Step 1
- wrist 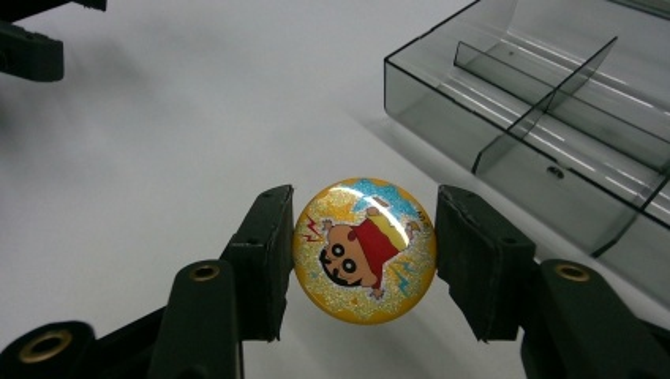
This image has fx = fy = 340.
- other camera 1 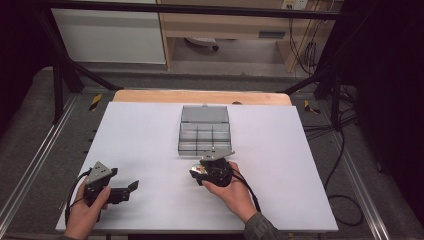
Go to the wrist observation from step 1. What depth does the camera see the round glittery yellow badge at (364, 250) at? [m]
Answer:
0.089
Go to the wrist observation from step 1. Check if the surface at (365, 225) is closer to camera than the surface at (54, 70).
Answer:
Yep
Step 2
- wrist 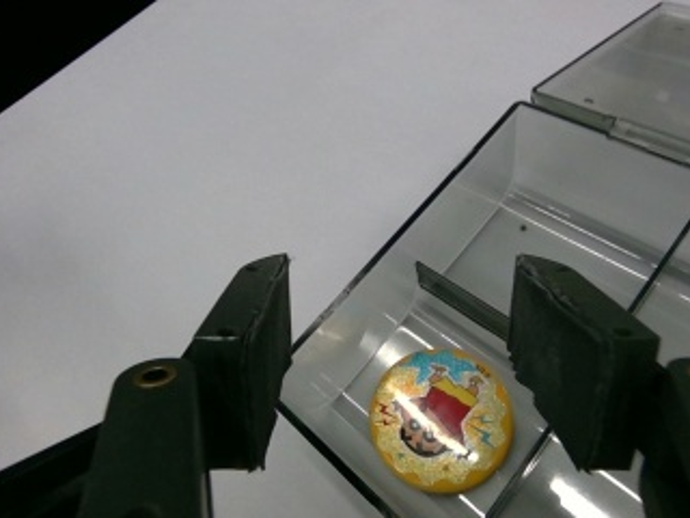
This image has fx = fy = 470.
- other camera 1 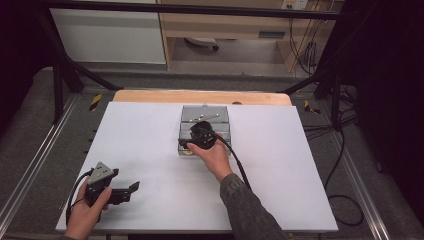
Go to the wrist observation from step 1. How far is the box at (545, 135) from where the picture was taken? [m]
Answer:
0.182
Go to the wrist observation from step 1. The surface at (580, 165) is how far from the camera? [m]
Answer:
0.171
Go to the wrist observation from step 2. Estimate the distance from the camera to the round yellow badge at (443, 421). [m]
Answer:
0.141
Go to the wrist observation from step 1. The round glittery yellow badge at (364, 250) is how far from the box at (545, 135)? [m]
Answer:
0.148
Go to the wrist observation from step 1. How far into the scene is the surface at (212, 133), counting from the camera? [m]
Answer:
0.212
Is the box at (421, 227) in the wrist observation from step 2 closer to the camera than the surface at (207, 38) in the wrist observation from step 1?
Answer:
Yep
